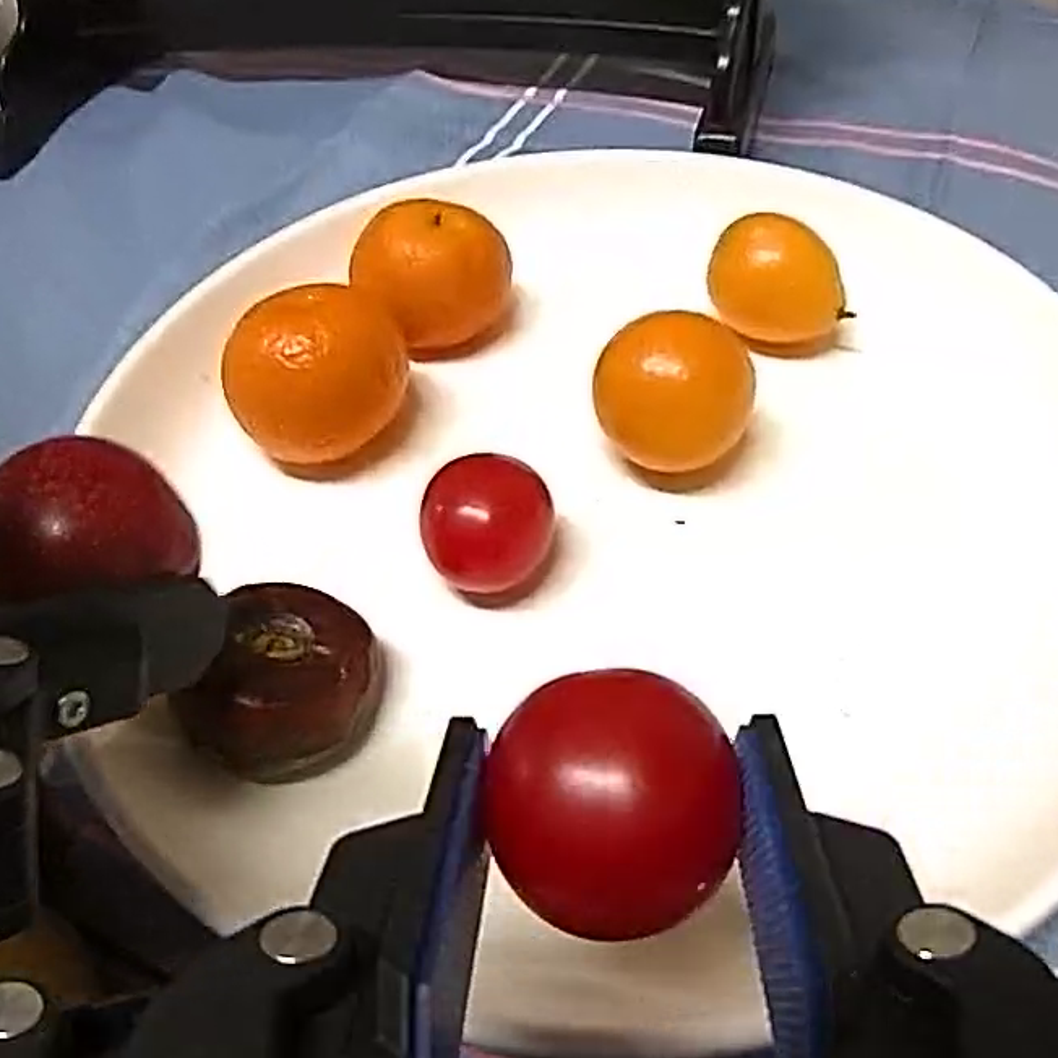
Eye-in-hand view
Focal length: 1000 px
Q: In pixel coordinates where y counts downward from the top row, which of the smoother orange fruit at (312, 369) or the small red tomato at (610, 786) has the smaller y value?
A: The smoother orange fruit.
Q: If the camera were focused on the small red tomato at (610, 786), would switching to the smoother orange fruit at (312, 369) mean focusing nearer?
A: No.
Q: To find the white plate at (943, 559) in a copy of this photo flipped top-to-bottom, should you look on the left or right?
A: Right.
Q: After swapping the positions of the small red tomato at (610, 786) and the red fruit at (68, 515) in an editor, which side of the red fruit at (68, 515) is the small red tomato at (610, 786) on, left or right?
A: Left.
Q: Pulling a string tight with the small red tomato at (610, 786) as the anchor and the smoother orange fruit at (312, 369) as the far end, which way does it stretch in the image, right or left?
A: Left.
